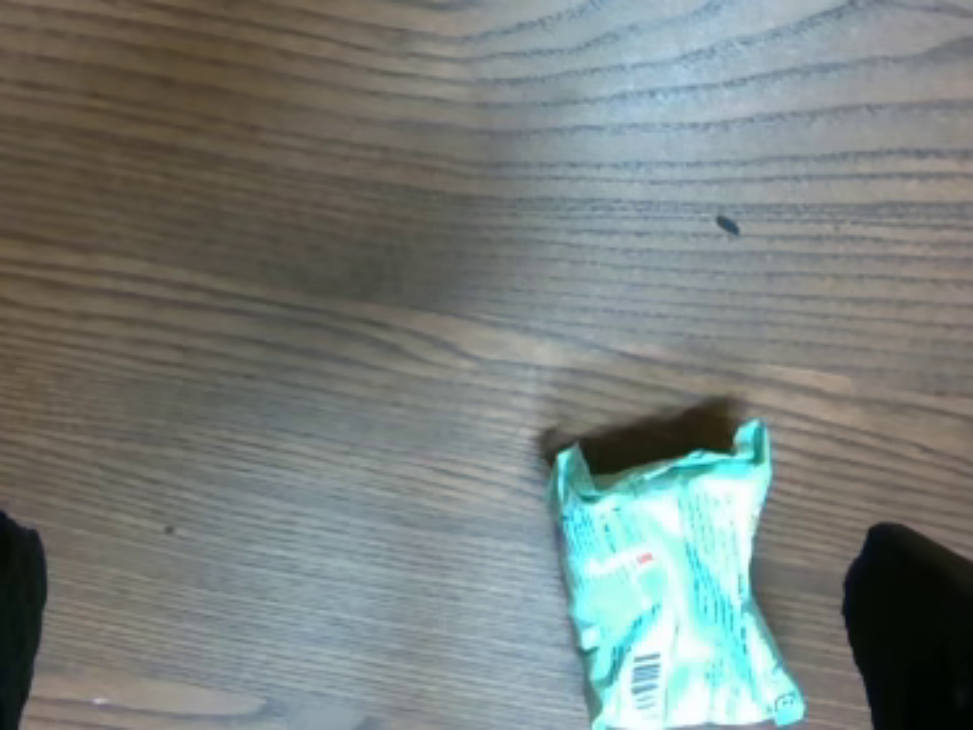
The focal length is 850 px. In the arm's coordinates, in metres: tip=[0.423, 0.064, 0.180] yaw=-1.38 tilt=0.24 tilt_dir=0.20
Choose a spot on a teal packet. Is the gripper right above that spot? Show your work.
Teal packet: at (684, 668)
Going straight down, the gripper lands at: (435, 247)
Error right in the image ≈ 0.085 m
Error up in the image ≈ -0.140 m
Image right, in the arm's axes = (cos(yaw), sin(yaw)) = (cos(-1.38), sin(-1.38)) = (0.190, -0.982)
Image up, in the arm's axes = (-sin(yaw), cos(yaw)) = (0.982, 0.190)
Move = error right × image right + error up × image up = 0.085 × (0.190, -0.982) + (-0.140) × (0.982, 0.190) = (-0.121, -0.110) m
Target = tip + move = (0.423, 0.064) + (-0.121, -0.110) = (0.302, -0.046) m
Length of the move = √((-0.121)² + (-0.110)²) = 0.164 m
Lined up (within 0.02 m)? 0.164 ≥ 0.02, so no
